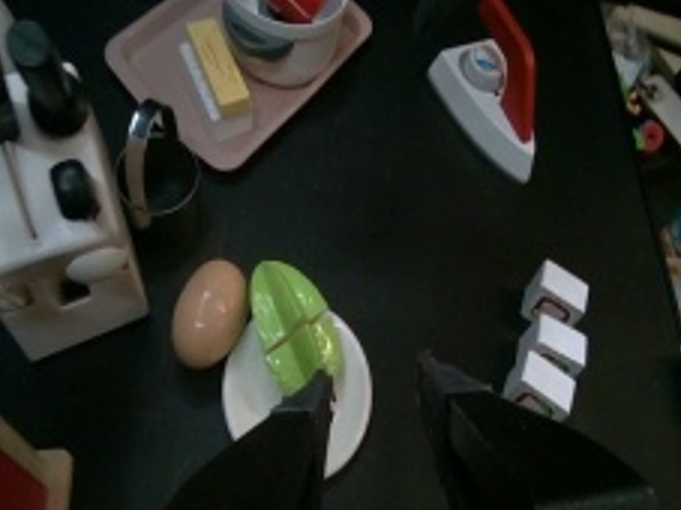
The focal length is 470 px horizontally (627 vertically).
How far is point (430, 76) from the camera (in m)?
0.48
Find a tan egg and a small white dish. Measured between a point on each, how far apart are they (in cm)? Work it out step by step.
Tan egg: at (211, 310), depth ≈ 29.8 cm
Small white dish: at (250, 394), depth ≈ 31.2 cm
Gap in the image plane ≈ 4.7 cm
Depth gap = 31.2 − 29.8 = 1.4 cm
Total distance = √(gap in the image plane² + depth gap²) = √(4.7² + 1.4²) = 4.9 cm
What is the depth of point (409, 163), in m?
0.43
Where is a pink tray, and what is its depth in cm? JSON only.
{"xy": [145, 58], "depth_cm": 42.4}
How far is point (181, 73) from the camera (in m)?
0.42
